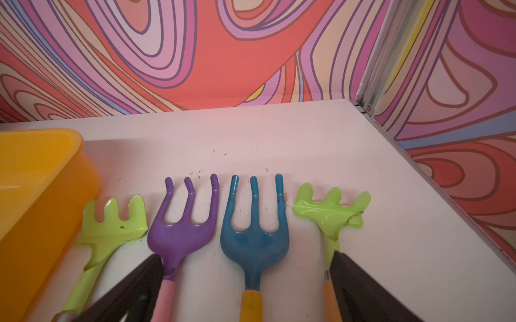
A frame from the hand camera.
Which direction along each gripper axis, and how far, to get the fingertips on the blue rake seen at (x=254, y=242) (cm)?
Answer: In the gripper frame, the offset from the fingertips to the blue rake seen at (x=254, y=242) is 0.3 centimeters to the right, 6.4 centimeters down and 6.7 centimeters forward.
